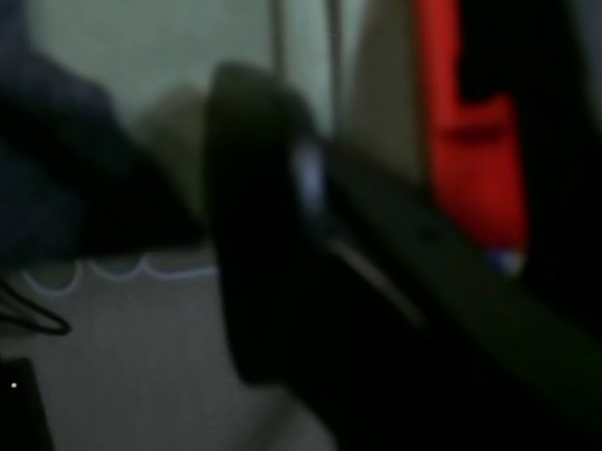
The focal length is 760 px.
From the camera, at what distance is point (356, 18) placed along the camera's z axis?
0.113 m

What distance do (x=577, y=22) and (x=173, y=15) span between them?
52mm

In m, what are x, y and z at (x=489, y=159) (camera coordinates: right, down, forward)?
(0.024, -0.009, 0.114)

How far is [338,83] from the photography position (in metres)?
0.115

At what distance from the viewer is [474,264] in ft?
0.259

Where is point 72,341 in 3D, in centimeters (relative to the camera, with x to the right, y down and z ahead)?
(-26.7, 13.9, 87.0)

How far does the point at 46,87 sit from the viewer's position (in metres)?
0.103

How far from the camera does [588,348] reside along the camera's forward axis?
7.1cm

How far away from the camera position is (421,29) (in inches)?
4.45

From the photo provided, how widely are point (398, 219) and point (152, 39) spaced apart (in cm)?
4.9

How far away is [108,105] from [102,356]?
2.681 feet

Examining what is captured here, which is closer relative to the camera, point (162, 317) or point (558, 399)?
point (558, 399)

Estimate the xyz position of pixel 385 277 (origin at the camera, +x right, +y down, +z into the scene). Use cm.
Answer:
(0.7, 0.5, 7.9)

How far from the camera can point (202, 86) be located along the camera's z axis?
11.3cm

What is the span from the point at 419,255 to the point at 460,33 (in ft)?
0.146

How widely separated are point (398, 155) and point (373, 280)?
1.63 inches

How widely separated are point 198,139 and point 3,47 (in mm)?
32

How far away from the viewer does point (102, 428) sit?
891mm

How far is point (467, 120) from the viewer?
113mm
